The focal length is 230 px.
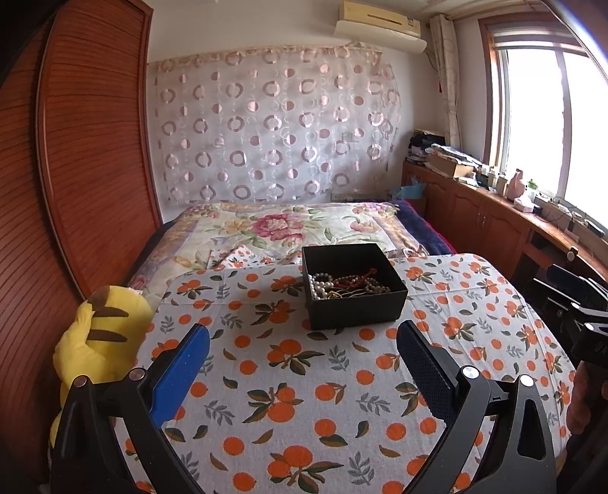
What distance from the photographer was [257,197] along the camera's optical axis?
212.1 centimetres

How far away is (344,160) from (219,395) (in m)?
2.162

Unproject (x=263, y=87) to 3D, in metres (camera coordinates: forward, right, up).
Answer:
(1.590, -0.345, 1.470)

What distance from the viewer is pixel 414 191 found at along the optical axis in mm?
1801

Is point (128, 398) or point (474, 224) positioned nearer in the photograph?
point (128, 398)

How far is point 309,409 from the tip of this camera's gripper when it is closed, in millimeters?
144

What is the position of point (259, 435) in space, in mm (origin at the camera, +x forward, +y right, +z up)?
(180, -44, -175)

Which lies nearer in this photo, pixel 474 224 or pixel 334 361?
pixel 334 361

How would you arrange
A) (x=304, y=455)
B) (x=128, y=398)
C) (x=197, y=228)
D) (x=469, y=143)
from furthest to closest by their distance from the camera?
(x=469, y=143), (x=197, y=228), (x=304, y=455), (x=128, y=398)

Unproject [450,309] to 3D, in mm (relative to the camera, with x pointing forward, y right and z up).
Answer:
(319, 239, -82)

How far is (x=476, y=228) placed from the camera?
128.8cm

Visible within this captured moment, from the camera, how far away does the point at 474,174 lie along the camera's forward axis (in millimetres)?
1433

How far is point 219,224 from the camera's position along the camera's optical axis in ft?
3.989

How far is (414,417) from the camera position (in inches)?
7.31

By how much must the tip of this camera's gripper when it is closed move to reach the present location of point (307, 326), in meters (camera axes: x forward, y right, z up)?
(0.177, 0.005, -0.057)

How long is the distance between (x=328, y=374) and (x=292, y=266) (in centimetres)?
22.5

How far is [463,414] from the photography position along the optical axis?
0.043 m

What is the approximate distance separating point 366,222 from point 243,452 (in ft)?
4.108

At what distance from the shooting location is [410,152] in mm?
2017

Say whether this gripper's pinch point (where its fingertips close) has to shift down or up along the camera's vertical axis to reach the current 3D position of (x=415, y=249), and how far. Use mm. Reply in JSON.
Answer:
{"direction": "up", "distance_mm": 80}

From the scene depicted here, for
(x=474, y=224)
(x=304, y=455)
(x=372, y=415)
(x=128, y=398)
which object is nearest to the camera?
(x=128, y=398)

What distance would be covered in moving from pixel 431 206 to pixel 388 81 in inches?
49.86

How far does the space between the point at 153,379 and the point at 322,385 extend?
0.688ft

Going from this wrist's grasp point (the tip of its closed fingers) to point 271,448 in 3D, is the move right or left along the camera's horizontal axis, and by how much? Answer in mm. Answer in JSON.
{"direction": "left", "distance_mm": 30}

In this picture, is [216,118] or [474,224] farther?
[216,118]

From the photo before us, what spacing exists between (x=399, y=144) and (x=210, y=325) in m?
2.356

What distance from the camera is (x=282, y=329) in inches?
11.95
